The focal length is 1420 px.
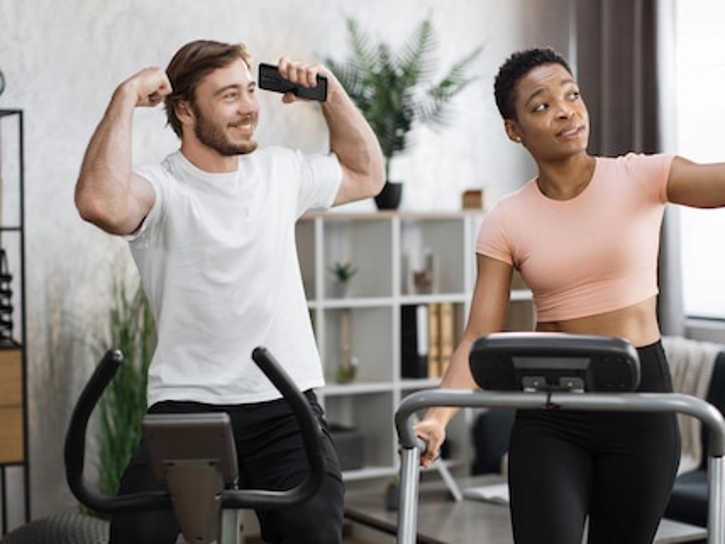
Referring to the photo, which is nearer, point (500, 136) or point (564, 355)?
point (564, 355)

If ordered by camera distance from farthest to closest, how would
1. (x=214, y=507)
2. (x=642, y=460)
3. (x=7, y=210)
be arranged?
(x=7, y=210) → (x=642, y=460) → (x=214, y=507)

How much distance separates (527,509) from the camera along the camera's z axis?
2.73 metres

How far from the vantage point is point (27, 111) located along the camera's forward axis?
5.48 m

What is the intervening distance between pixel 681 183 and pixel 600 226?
18cm

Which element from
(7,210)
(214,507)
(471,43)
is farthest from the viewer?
(471,43)

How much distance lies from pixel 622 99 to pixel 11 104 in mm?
2663

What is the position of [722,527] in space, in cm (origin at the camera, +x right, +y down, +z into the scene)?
(65, 46, 257)

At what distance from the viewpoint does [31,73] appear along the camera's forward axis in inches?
216

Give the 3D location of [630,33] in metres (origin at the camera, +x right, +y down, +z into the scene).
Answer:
(1.20, -1.07, 6.30)

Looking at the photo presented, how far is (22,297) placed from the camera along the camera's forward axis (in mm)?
5164

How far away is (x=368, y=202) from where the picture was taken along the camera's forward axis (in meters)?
6.26

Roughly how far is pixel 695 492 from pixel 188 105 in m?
2.84

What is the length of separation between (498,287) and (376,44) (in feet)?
11.0

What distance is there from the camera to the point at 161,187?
300 centimetres

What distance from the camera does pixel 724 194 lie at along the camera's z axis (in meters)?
2.77

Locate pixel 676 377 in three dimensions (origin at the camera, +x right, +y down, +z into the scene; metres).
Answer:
(1.29, 0.43, 5.81)

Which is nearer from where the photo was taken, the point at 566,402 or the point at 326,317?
the point at 566,402

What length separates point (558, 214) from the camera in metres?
2.91

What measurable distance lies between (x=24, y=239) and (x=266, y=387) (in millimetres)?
2726

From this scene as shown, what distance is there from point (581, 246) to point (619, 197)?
128 millimetres

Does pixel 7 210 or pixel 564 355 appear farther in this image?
pixel 7 210

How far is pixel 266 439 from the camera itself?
9.51 feet
